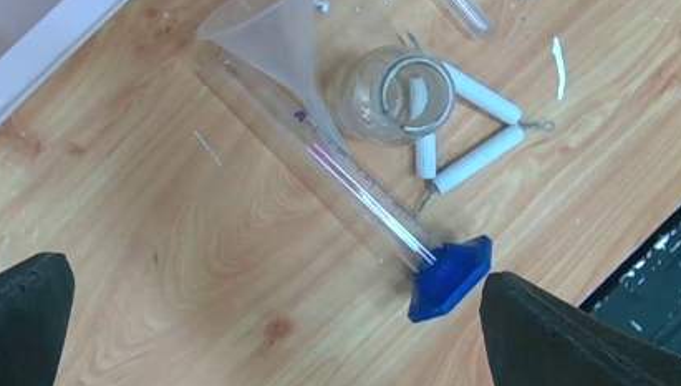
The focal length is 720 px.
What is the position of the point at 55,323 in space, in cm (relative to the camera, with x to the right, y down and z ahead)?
(-5.7, 2.6, 13.8)

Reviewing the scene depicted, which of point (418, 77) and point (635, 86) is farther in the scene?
point (635, 86)

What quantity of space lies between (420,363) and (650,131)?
0.18 m

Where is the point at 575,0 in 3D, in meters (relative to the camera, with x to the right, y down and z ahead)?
(0.126, -0.104, 0.398)

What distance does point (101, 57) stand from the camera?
34.6 centimetres

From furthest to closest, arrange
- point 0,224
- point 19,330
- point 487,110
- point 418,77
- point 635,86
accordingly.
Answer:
point 635,86, point 487,110, point 0,224, point 418,77, point 19,330

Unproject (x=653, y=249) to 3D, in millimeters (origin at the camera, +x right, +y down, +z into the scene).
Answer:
(179, 32, 429)

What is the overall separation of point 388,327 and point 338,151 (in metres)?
0.10

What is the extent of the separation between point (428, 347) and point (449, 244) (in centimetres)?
6.8

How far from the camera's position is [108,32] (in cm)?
34.6

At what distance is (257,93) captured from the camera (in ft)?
1.18

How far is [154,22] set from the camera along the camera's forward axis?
35.0cm

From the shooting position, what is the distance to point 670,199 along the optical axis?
426 millimetres

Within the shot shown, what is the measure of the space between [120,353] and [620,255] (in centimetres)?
28.5

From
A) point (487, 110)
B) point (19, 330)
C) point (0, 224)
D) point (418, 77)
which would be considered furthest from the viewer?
point (487, 110)

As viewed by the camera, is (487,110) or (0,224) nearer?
(0,224)

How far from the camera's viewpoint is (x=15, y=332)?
115 mm

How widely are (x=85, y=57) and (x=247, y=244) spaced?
12.6 cm

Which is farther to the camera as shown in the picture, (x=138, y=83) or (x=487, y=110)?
(x=487, y=110)

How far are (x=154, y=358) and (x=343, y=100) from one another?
16.8cm

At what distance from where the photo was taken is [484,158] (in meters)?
0.39

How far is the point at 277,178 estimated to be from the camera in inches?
14.74

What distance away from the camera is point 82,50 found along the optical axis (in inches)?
13.54
